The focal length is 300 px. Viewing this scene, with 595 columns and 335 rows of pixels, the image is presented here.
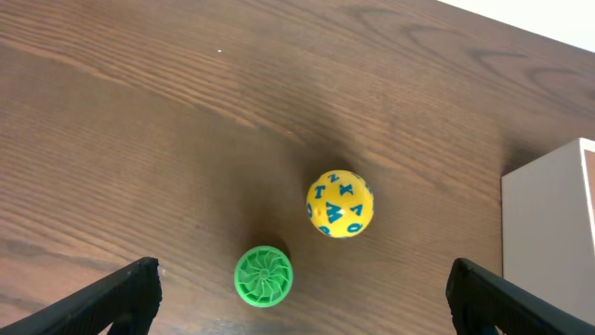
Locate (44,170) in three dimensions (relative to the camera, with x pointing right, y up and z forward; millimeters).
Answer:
(-256, -3, 299)

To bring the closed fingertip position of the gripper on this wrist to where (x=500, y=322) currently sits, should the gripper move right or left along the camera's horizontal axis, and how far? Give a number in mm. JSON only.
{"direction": "right", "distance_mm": 51}

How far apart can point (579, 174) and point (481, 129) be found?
0.14m

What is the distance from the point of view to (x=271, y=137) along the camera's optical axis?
1.153ft

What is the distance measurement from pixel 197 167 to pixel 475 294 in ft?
0.95

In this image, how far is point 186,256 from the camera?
11.26 inches

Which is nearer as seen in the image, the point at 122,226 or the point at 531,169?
the point at 122,226

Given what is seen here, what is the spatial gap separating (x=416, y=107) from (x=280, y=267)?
27.6cm

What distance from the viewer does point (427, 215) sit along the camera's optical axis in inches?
13.40

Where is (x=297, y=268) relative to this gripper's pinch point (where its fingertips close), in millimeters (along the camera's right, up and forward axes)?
(-2, -65, 201)

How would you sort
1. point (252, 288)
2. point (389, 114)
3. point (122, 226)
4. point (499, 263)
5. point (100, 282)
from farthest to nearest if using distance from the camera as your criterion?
point (389, 114)
point (499, 263)
point (122, 226)
point (252, 288)
point (100, 282)

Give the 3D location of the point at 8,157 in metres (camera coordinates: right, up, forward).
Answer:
(-0.292, 0.010, 0.299)

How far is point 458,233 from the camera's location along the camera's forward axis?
33.7 cm

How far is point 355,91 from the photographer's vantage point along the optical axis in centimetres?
39.7

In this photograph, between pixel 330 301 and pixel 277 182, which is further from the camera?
pixel 277 182

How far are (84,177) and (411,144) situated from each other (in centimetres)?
36.6

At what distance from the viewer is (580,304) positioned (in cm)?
23.9

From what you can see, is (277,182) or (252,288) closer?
(252,288)

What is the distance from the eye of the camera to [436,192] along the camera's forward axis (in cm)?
35.4

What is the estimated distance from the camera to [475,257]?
32.8cm

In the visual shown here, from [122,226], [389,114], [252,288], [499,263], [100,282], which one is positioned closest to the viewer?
[100,282]

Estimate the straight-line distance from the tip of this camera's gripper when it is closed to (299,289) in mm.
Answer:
210

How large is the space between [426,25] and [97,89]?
47.2 cm

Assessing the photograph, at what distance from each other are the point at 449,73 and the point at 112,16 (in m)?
0.47

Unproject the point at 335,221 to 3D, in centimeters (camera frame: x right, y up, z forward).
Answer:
(3.1, -4.7, 26.5)

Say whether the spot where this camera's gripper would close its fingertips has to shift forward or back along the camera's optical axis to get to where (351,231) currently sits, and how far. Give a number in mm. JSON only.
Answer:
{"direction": "forward", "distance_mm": 176}

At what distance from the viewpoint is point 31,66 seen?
0.34 m
